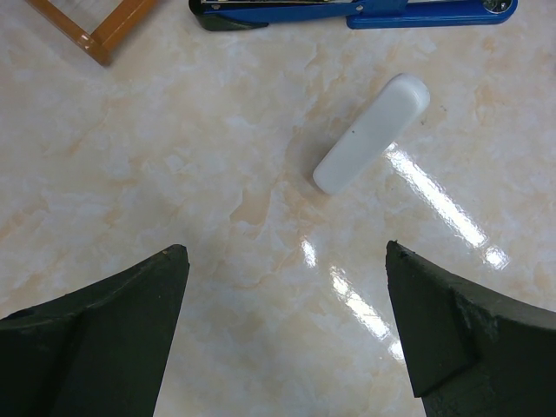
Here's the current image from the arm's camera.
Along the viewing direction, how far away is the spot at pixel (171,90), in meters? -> 0.305 m, roughly.
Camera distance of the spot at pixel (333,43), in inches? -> Around 12.1 in.
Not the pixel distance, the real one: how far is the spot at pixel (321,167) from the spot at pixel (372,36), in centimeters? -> My estimate is 14.6 cm.
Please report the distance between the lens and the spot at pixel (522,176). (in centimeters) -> That's 29.7 cm.
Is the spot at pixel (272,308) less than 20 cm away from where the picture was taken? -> no
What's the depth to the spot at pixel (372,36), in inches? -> Looks like 12.1 in.
